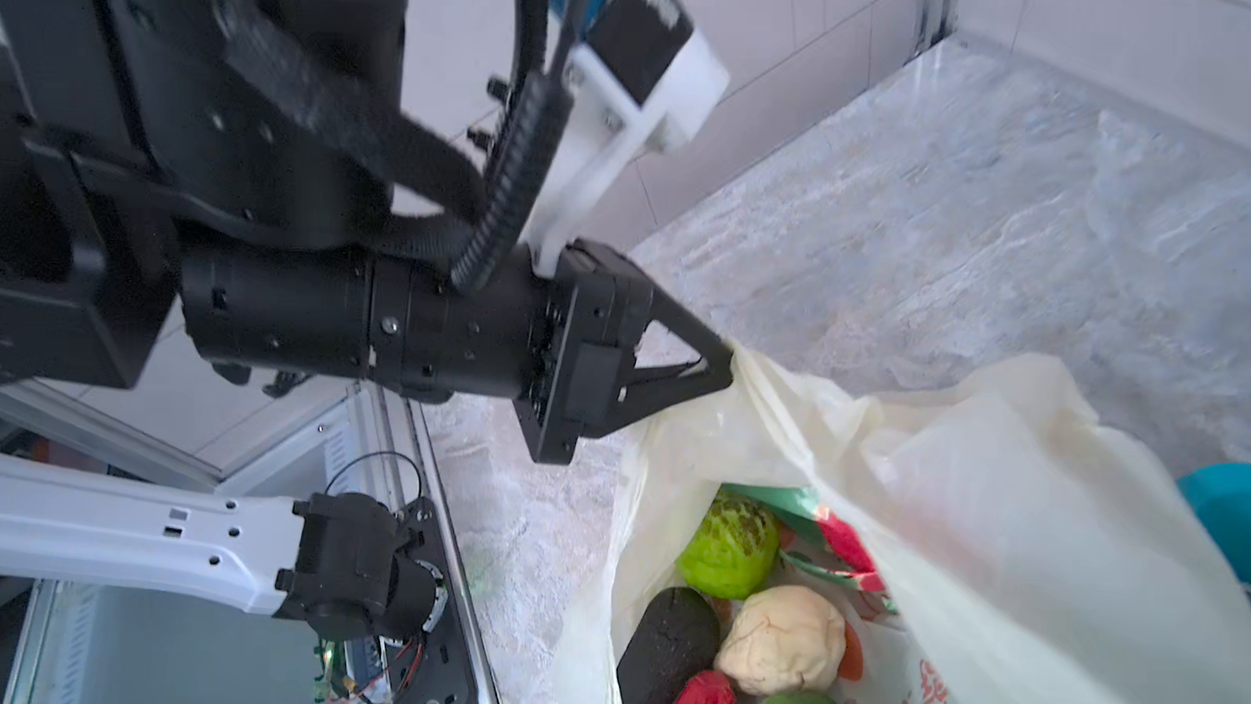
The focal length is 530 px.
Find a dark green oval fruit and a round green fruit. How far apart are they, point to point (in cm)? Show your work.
Dark green oval fruit: at (674, 641), depth ≈ 35.0 cm
Round green fruit: at (727, 560), depth ≈ 34.9 cm
Gap across the image ≈ 6.1 cm
Depth gap = 35.0 − 34.9 = 0.1 cm
Straight-line distance = √(gap across the image² + depth gap²) = √(6.1² + 0.1²) = 6.1 cm
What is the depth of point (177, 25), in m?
0.105
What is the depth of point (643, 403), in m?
0.225
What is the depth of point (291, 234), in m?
0.143
